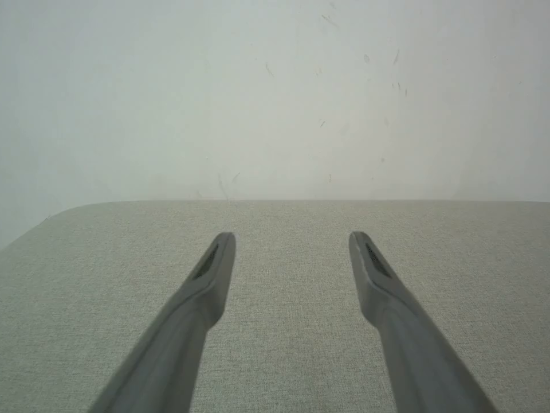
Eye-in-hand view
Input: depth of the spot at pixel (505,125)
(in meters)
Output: Estimated at 0.607 meters.
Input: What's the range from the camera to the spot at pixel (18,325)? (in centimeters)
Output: About 27.7 centimeters.
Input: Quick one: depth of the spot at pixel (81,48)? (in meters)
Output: Maybe 0.567 meters.
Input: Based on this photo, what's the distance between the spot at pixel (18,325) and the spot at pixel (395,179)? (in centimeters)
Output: That's roughly 69.1 centimeters.
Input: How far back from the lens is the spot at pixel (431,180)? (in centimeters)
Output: Roughly 67.5 centimeters from the viewpoint.
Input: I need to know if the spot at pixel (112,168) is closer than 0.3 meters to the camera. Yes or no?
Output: no
